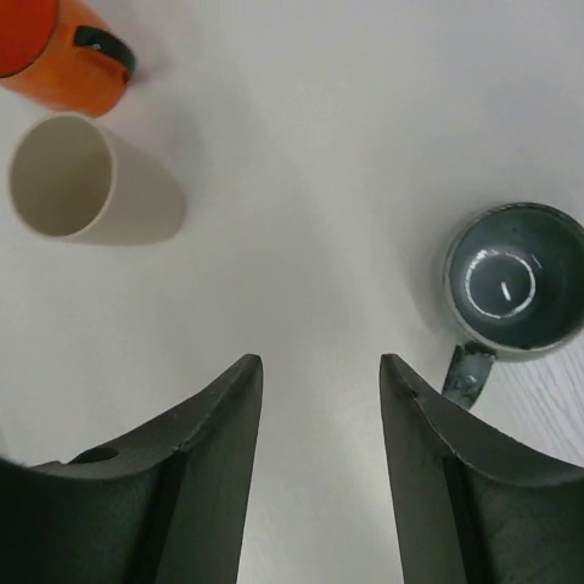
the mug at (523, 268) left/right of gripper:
right
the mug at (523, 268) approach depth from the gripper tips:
5 in
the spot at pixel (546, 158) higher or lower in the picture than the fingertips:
higher
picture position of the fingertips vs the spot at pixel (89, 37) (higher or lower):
lower
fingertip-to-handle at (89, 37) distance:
12 in
